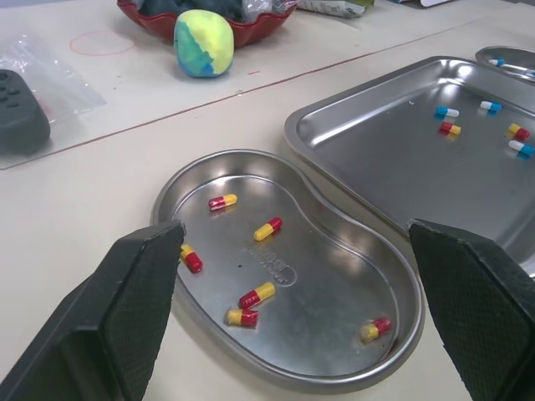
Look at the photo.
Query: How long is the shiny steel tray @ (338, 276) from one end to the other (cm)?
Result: close to 16.8 cm
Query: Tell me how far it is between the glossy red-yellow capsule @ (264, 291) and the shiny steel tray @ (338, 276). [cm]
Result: I'd say 4.7 cm.
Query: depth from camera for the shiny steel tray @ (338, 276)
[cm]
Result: Depth: 20.0 cm.
